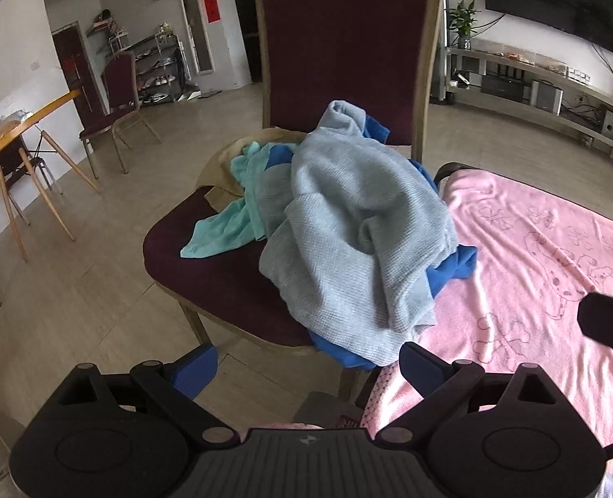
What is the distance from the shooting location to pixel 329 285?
10.90 inches

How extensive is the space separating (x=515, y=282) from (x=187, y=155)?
1.909 meters

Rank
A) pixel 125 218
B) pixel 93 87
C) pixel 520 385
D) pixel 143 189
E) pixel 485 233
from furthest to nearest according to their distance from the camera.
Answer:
pixel 93 87, pixel 143 189, pixel 125 218, pixel 485 233, pixel 520 385

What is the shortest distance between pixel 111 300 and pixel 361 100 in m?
1.044

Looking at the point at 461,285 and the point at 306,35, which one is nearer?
the point at 461,285

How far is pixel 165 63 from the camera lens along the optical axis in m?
3.056

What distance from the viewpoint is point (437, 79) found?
184.3 cm

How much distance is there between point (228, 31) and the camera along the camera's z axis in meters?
2.588

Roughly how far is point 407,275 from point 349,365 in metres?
0.115

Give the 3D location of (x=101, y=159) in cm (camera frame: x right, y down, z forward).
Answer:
(-187.8, -86.5, 225.7)

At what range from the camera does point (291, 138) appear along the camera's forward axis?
1.841 ft

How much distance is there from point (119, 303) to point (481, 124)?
2.247m

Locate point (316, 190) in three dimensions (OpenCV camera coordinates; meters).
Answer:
(0.011, -0.064, 0.333)

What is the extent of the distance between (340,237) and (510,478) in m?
0.280

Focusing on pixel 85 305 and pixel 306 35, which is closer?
pixel 306 35

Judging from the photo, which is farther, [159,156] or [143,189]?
[159,156]

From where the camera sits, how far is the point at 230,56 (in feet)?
9.132

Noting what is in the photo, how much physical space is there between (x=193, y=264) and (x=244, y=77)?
3.390 meters

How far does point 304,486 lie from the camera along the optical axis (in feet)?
0.138

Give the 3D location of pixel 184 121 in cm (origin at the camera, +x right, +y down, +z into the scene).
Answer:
(-110.3, -117.5, 245.5)

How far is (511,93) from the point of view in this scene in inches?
63.60

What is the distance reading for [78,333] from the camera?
33.62 inches

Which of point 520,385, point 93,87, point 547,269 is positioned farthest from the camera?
point 93,87
